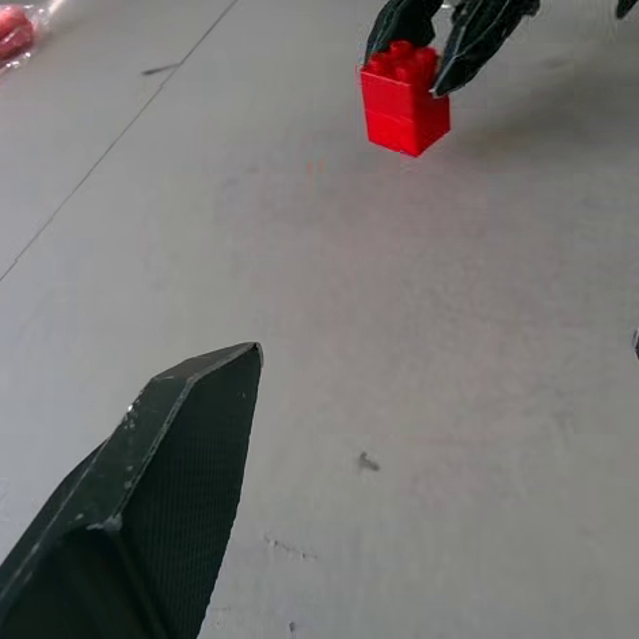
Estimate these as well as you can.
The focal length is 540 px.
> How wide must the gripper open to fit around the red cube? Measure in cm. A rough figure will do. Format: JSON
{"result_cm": 3}
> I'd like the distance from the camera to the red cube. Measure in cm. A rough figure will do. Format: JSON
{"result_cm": 25}
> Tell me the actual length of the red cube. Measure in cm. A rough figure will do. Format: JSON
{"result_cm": 5}
